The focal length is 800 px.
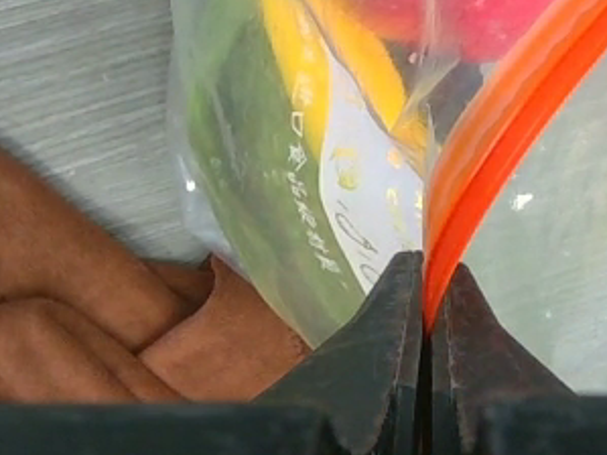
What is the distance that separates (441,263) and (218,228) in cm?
25.0

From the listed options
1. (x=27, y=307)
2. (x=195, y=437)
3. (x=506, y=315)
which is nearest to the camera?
(x=195, y=437)

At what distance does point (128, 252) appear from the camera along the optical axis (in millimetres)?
358

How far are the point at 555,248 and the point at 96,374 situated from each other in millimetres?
215

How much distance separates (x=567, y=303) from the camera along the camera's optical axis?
0.393 meters

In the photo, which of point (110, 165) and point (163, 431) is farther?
point (110, 165)

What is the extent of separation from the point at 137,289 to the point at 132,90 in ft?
0.274

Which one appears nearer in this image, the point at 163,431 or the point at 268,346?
the point at 163,431

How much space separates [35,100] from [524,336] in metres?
0.250

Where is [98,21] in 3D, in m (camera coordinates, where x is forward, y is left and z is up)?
(0.336, 0.082, 0.084)

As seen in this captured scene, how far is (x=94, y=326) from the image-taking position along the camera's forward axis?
13.81 inches

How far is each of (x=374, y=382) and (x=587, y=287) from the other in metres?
0.332

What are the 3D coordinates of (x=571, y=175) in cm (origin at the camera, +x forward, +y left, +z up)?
(37.2, -12.9, 2.5)

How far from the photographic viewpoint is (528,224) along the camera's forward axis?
378 mm

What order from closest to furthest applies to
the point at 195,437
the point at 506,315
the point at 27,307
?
the point at 195,437
the point at 27,307
the point at 506,315

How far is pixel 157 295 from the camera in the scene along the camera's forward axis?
0.355 metres

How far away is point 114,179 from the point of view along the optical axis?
357 mm

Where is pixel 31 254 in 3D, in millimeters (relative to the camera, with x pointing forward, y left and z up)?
(345, 108, -10)

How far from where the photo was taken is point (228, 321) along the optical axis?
1.137ft

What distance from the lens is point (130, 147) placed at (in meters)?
0.353

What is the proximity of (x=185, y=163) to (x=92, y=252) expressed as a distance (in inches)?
2.08

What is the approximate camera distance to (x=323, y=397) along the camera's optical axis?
8.5 centimetres

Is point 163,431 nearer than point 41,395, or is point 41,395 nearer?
point 163,431
